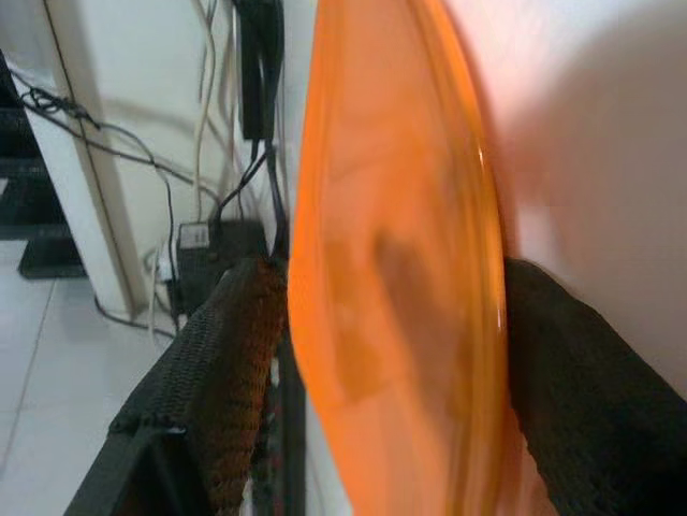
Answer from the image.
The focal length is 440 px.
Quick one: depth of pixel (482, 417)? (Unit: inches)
Pixel (482, 417) sits about 3 inches away.
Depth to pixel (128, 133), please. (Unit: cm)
It's 48 centimetres away.
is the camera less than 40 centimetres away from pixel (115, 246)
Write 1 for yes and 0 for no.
0
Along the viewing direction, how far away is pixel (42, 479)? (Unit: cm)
It's 56 centimetres away.
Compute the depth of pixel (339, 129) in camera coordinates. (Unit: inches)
The camera is 9 inches from pixel (339, 129).
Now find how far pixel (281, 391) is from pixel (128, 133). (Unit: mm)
It comes to 336 millimetres.
